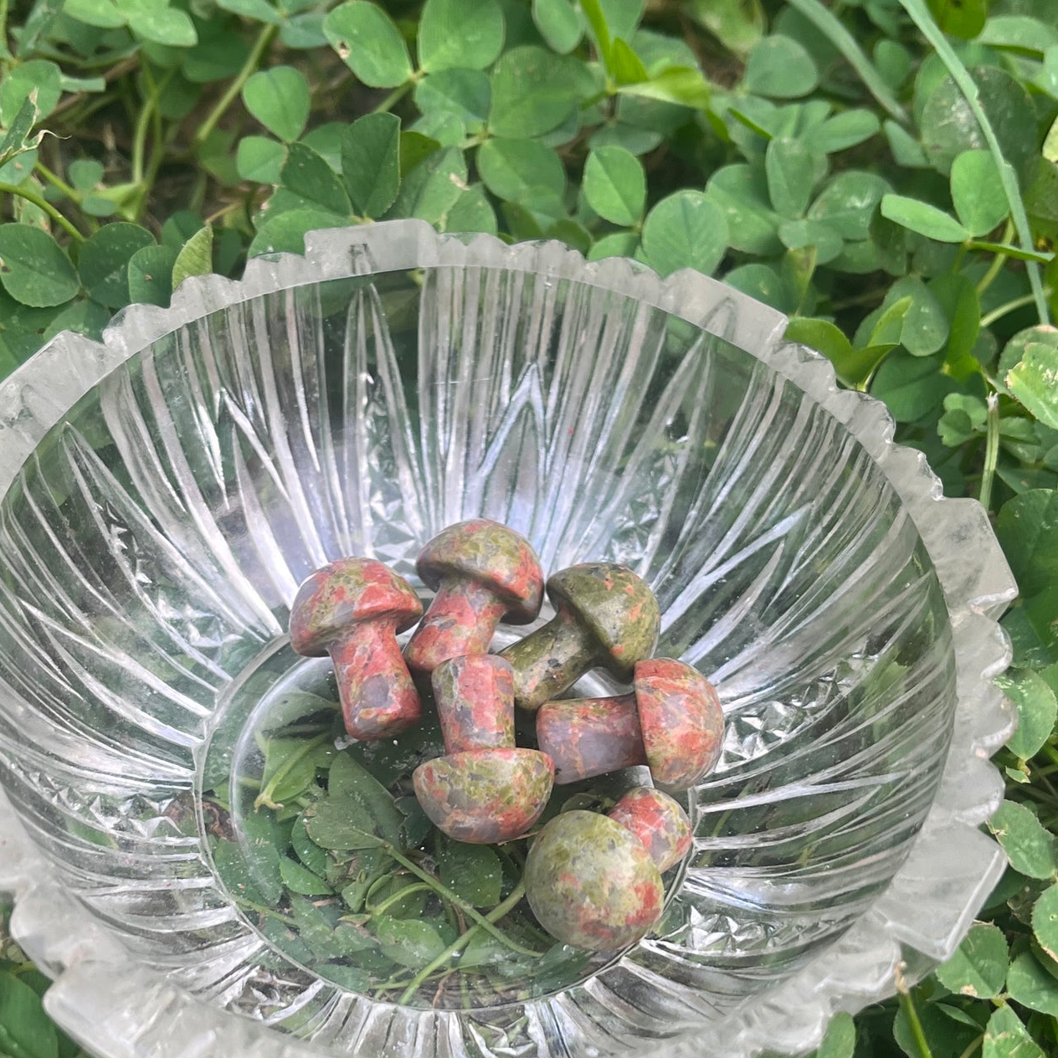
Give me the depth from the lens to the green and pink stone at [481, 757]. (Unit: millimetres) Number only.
403

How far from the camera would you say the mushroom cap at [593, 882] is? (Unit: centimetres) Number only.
39.2

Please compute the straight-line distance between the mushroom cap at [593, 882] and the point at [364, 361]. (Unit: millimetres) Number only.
132

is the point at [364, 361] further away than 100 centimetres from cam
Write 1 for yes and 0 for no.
0

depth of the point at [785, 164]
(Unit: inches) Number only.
20.0

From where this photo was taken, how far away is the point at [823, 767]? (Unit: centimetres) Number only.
43.2

